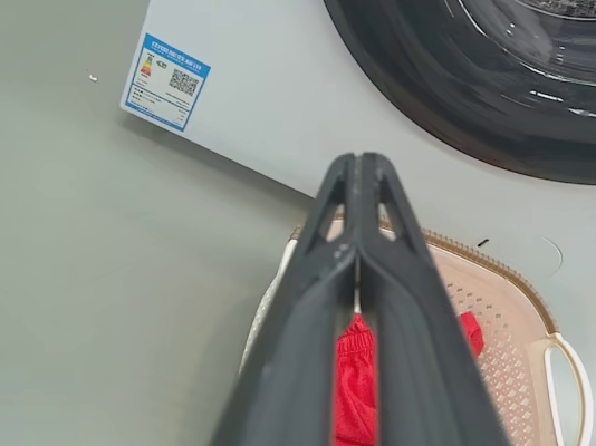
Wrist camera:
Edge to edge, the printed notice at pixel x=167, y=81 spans 7.0 cm.
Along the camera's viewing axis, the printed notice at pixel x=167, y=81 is 56.6 cm out.
